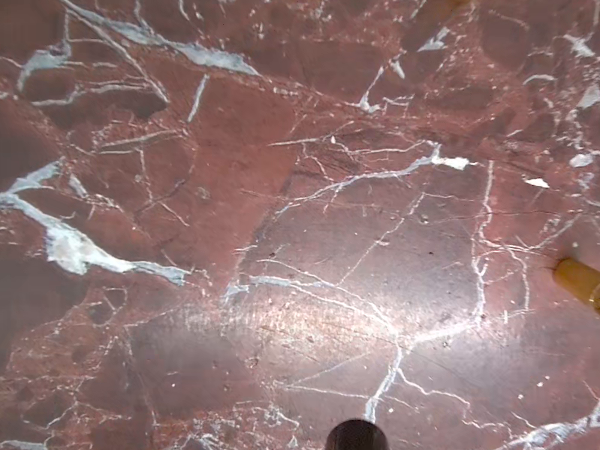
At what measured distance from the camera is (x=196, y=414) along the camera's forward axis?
246mm

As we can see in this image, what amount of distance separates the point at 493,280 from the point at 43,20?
25.4 centimetres

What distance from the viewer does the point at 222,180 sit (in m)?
0.211

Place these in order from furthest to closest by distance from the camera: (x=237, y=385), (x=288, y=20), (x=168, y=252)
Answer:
(x=237, y=385), (x=168, y=252), (x=288, y=20)

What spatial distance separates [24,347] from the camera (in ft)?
0.760

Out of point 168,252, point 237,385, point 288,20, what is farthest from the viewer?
point 237,385

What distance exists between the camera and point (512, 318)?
236 mm

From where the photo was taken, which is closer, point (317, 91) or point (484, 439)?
point (317, 91)

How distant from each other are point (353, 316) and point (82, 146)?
0.159 metres

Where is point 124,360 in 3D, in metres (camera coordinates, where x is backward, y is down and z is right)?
(-0.235, 0.071, -0.095)

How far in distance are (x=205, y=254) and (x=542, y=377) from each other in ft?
0.752

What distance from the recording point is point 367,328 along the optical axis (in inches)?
9.24

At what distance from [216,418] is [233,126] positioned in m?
0.161

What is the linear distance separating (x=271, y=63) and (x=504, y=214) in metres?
0.147

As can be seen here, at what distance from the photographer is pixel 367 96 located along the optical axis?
0.202 m

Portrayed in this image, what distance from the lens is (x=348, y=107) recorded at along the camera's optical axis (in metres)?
0.203

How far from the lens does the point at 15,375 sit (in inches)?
9.29

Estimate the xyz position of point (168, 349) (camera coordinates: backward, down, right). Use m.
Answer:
(-0.234, 0.066, -0.071)

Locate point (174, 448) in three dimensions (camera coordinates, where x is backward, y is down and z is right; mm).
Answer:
(-252, 128, -74)

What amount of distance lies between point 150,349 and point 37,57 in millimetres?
141

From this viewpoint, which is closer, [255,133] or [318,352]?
[255,133]

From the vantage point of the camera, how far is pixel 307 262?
0.733 ft

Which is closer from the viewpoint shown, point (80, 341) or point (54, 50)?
point (54, 50)
